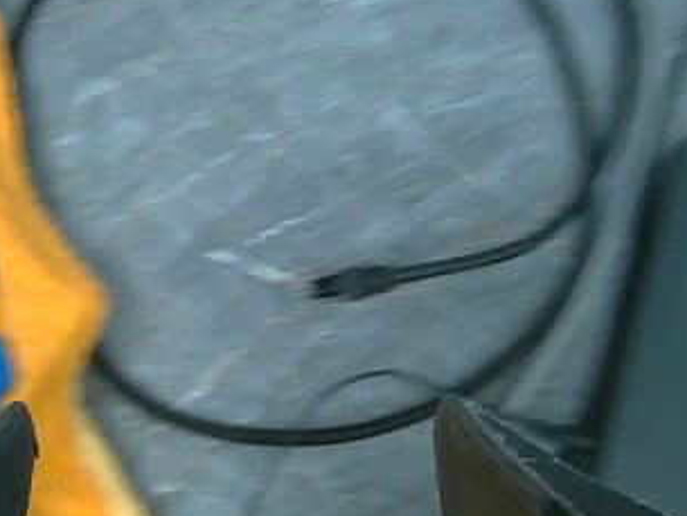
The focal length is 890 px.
(1) Of the spot at (584, 375) and the spot at (10, 339), which lies nearer to the camera?
Solution: spot at (10, 339)
(2) how far is the spot at (30, 361) from the spot at (257, 25) in real life
Answer in metres. Digits only.
Solution: 0.199
(3) Please give distance of the spot at (255, 89) from the spot at (129, 327). Answer in metres. Digits only.
Solution: 0.121
(4) What's the depth of the spot at (21, 50) in this frame, in metres? Digits only.
Solution: 0.403
(5) What is the distance between the camera and the spot at (129, 327), in metres? Digits only.
Solution: 0.364
